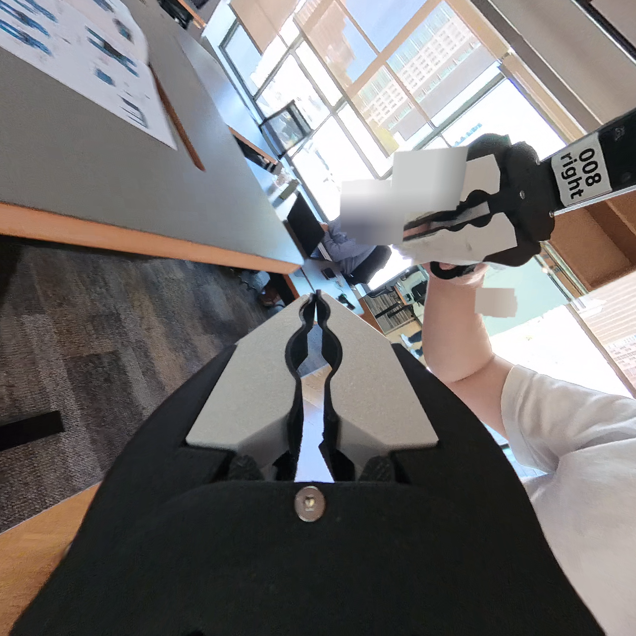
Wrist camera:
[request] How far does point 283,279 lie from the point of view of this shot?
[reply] Roughly 56.1 inches from the viewpoint.
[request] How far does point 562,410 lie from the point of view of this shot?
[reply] Roughly 13.2 inches from the viewpoint.
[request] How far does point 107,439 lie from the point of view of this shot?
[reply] Roughly 39.0 inches from the viewpoint.
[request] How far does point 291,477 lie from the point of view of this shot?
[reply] Roughly 9.2 inches from the viewpoint.
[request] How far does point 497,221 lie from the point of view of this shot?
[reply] Roughly 6.9 inches from the viewpoint.
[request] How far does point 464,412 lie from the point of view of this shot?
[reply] Roughly 2.8 inches from the viewpoint.
